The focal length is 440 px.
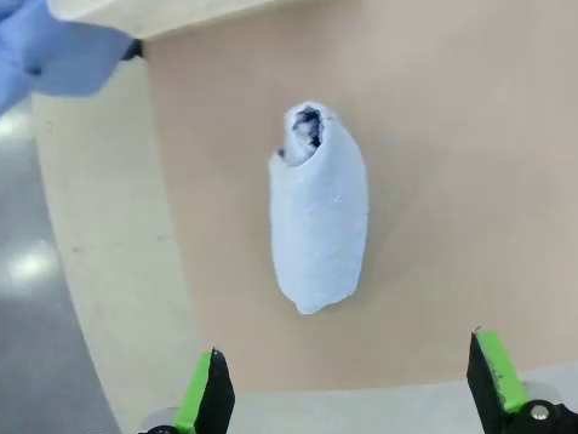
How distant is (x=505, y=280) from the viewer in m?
0.424

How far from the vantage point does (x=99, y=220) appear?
1554mm

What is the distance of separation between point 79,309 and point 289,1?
1.670 meters

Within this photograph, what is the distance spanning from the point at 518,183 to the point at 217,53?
340 millimetres

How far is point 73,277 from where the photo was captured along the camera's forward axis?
1.657m

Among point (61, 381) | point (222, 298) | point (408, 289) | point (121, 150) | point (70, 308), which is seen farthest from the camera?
point (61, 381)

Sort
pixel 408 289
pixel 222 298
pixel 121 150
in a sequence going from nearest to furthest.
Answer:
pixel 408 289, pixel 222 298, pixel 121 150

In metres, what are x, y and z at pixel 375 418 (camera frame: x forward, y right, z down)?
(1.433, 0.304, 0.719)

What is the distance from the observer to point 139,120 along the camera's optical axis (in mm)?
1423

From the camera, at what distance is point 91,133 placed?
1487 mm

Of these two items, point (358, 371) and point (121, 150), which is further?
point (121, 150)

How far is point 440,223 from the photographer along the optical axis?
0.429 m

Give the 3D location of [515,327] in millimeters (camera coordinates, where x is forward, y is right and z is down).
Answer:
(432, 251, 122)

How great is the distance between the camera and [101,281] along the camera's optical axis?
1.618 meters

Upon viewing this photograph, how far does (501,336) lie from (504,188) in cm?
16.7

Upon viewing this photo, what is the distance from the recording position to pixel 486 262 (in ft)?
1.396

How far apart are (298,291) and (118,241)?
4.257ft

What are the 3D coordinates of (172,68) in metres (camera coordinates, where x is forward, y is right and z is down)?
(0.455, -0.129, -0.164)

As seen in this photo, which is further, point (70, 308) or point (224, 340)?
point (70, 308)

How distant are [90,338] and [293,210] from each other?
1694 millimetres

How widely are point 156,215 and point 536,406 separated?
1.487 metres

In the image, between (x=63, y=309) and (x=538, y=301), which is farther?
(x=63, y=309)

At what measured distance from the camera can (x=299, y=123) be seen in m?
0.256
